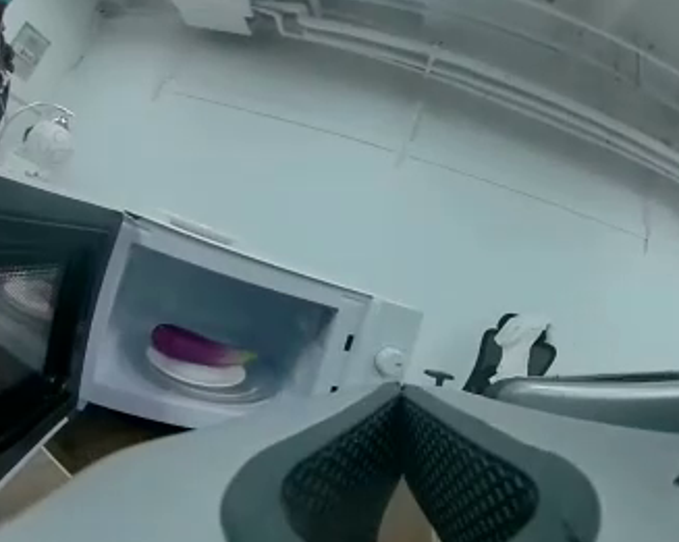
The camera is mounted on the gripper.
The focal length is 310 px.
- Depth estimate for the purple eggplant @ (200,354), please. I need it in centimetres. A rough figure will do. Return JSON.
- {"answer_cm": 47}
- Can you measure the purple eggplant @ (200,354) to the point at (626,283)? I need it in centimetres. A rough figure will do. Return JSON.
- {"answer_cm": 311}
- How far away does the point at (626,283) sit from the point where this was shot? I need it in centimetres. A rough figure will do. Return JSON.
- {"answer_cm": 205}
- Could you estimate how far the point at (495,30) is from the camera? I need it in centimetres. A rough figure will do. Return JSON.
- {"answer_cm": 189}
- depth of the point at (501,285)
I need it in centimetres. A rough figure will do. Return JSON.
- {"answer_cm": 221}
